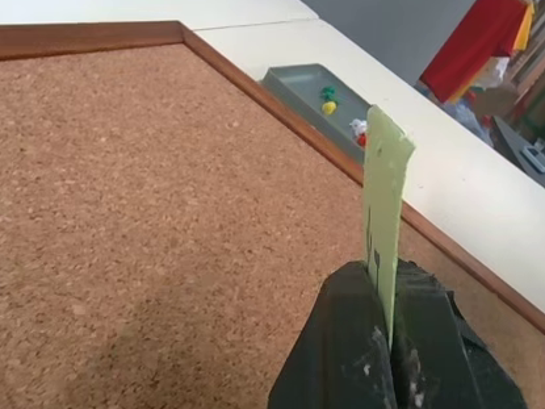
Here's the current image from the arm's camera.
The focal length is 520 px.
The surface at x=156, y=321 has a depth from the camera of 14.4 cm.
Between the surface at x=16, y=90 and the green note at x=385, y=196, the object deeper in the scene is the surface at x=16, y=90.
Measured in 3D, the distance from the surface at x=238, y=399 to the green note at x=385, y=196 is 8.2 cm.
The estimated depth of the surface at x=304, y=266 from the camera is 19.6 cm.
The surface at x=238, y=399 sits 13.7 cm from the camera.
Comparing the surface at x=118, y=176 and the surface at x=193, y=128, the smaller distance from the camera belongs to the surface at x=118, y=176.
